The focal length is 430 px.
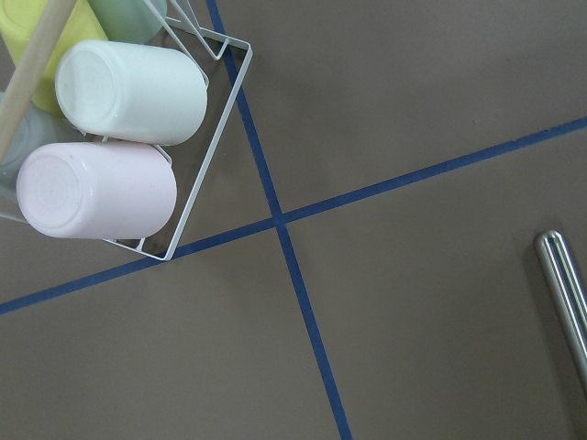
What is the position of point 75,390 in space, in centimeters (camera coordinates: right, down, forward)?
(-20.5, 15.7, 39.9)

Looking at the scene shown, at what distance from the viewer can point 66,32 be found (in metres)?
0.277

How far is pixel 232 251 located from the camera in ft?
1.331

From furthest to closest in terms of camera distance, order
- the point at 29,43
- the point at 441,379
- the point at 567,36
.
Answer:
the point at 567,36 → the point at 441,379 → the point at 29,43

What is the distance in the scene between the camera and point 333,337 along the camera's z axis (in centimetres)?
38.8

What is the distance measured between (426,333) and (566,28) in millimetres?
323

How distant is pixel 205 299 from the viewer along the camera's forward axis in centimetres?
40.1

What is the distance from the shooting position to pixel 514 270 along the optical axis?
38.5cm

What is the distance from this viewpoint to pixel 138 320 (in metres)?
0.403

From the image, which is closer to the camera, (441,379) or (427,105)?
(441,379)

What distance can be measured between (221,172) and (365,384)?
0.238 meters

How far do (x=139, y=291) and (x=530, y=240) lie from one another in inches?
14.40

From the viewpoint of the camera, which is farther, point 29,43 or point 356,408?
point 356,408

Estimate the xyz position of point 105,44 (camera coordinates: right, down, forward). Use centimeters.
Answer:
(-11.7, -11.1, 26.6)

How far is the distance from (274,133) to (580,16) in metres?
0.318

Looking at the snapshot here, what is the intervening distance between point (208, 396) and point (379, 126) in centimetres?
29.9

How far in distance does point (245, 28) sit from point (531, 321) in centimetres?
39.0

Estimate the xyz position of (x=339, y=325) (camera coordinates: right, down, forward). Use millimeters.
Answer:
(42, 94, 389)

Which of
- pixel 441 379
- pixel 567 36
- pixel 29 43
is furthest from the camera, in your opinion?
pixel 567 36

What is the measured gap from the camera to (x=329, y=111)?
0.417 m

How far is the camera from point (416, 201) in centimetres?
39.9

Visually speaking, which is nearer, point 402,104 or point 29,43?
point 29,43

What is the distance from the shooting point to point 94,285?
1.348ft
